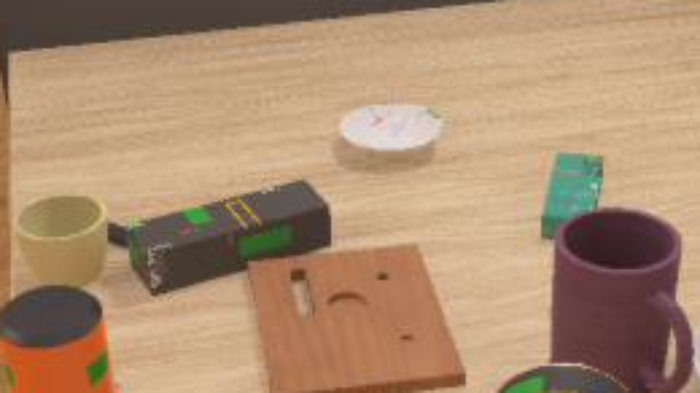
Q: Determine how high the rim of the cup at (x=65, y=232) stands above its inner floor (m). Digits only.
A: 0.043
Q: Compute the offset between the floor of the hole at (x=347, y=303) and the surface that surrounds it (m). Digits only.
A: 0.005
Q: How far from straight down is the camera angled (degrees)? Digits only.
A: 60
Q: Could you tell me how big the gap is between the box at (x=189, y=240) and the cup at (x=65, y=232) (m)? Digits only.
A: 0.012
